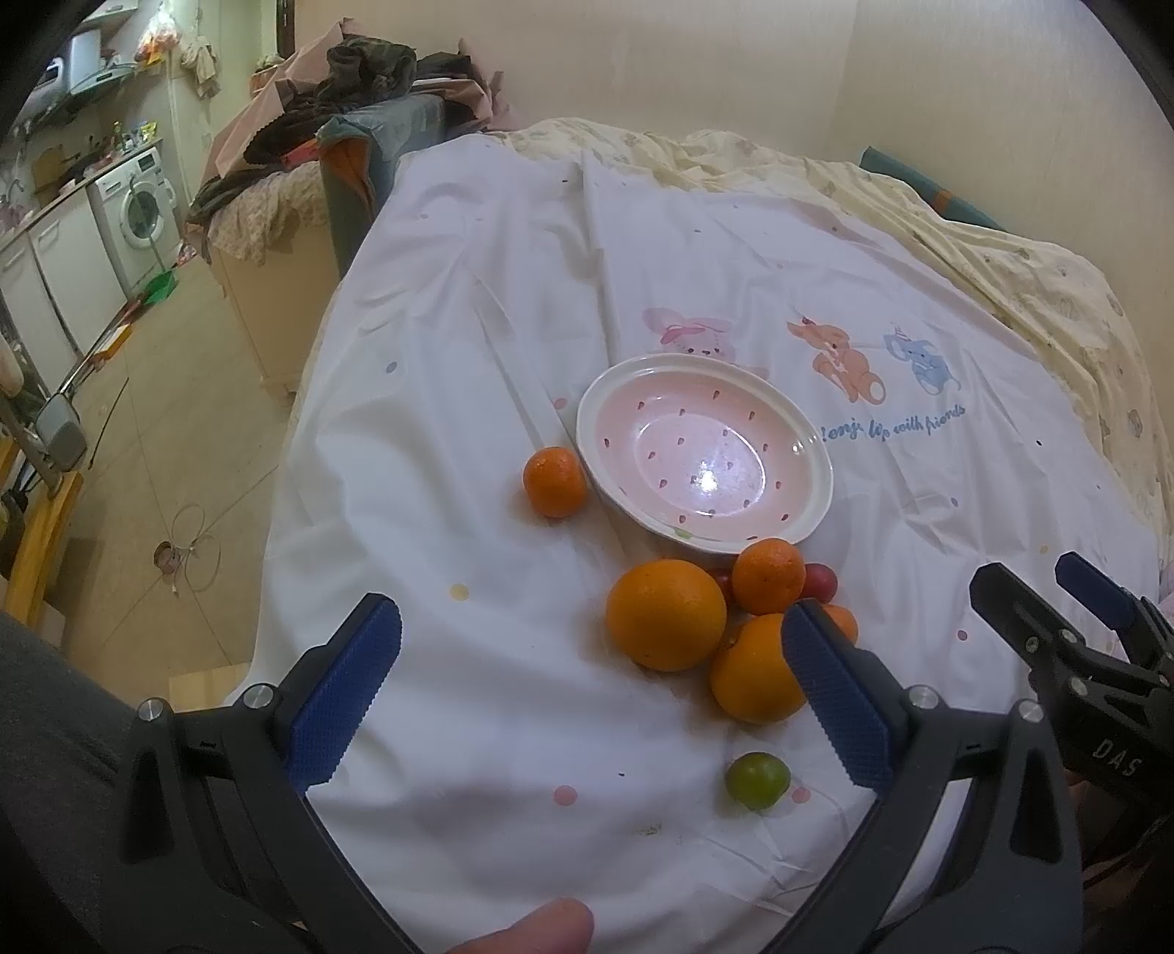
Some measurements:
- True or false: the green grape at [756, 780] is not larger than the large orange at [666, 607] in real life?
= true
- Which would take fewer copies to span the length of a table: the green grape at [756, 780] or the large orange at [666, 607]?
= the large orange
